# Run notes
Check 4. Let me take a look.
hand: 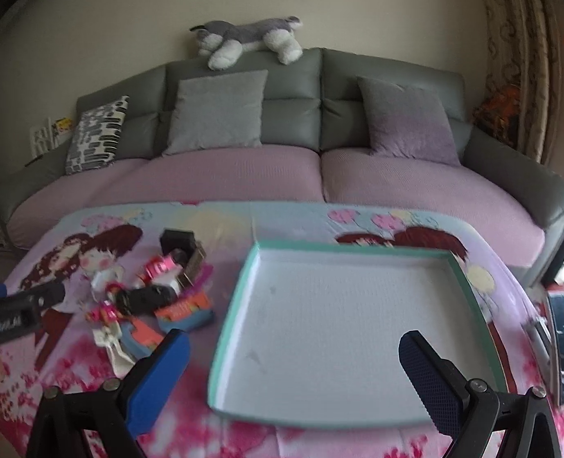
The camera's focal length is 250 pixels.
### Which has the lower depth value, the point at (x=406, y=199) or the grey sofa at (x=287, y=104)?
The point at (x=406, y=199) is closer to the camera.

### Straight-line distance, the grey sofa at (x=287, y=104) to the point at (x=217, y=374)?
I'd say 1087 millimetres.

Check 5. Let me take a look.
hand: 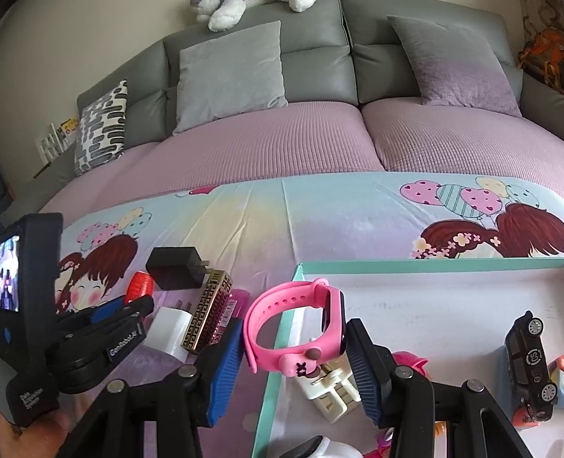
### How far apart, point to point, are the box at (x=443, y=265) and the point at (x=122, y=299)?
Around 294 millimetres.

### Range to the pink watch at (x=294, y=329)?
177 millimetres from the camera.

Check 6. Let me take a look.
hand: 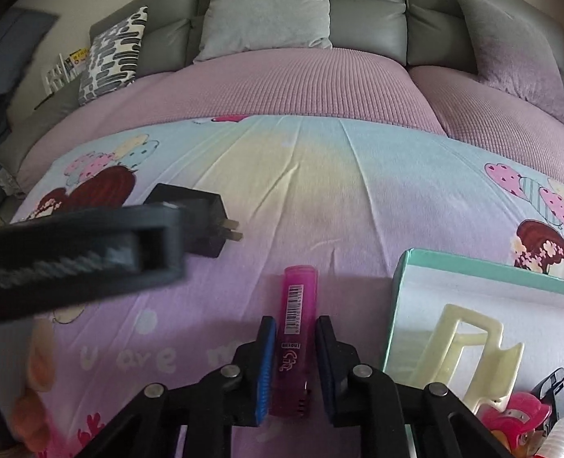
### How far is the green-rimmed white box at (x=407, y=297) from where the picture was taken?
The green-rimmed white box at (x=407, y=297) sits about 125 millimetres away.

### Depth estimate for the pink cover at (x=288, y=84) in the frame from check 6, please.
About 374 millimetres.

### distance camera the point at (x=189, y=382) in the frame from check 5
Roughly 68 millimetres from the viewpoint.

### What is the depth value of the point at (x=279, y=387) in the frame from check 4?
Looks like 205 millimetres.

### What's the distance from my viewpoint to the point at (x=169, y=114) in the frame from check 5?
It's 966 millimetres away.

